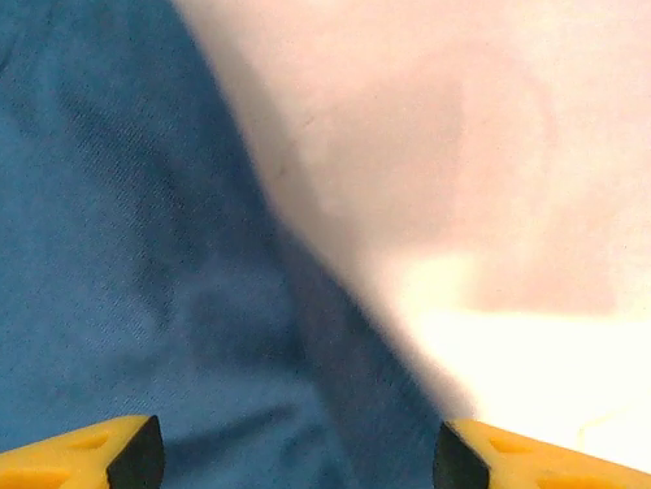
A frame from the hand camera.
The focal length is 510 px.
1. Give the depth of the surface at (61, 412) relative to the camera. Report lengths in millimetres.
132 mm
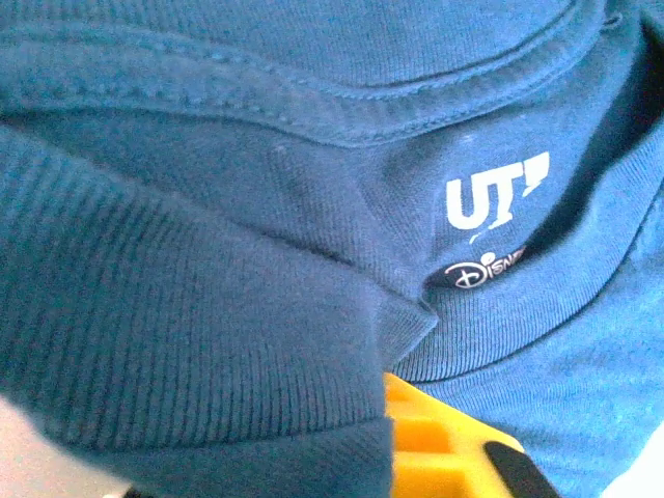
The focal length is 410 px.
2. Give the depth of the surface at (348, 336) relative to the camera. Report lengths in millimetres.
64 mm
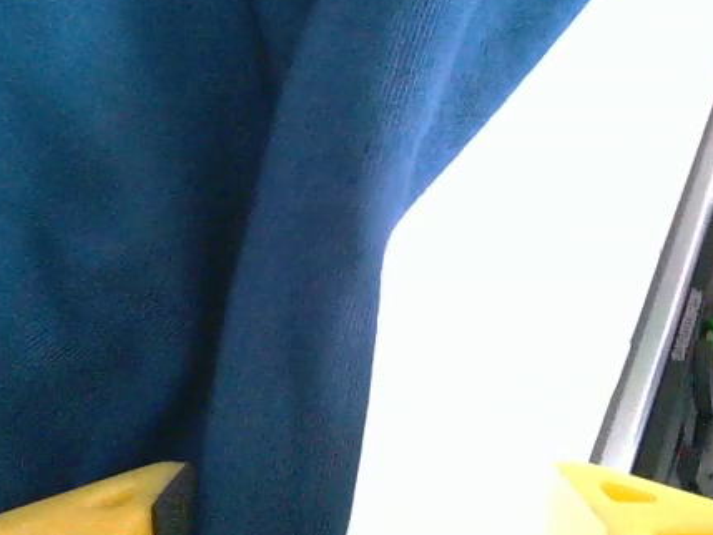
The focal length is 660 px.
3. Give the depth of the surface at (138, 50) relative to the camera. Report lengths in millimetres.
114 mm
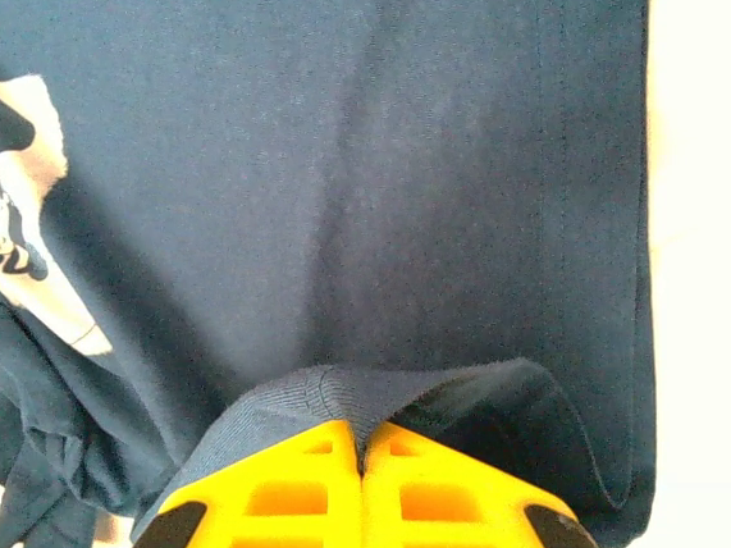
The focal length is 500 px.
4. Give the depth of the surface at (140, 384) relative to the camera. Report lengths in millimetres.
238 mm
